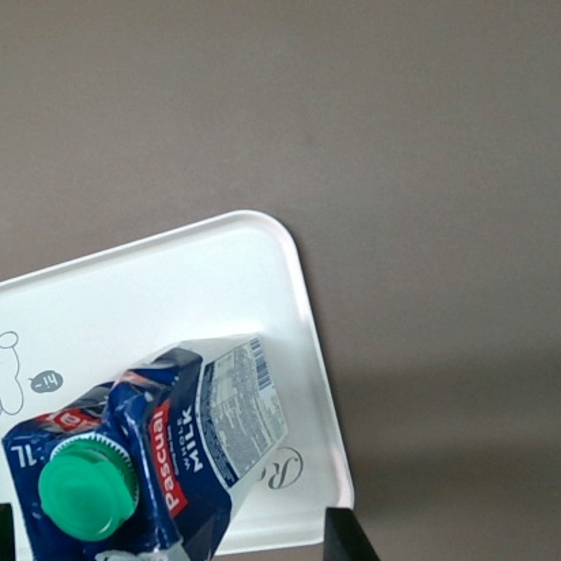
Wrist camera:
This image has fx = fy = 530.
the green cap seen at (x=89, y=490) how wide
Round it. 0.03 metres
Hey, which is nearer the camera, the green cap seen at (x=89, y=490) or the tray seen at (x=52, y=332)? the green cap
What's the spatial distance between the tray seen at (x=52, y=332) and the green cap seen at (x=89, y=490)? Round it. 0.24 metres
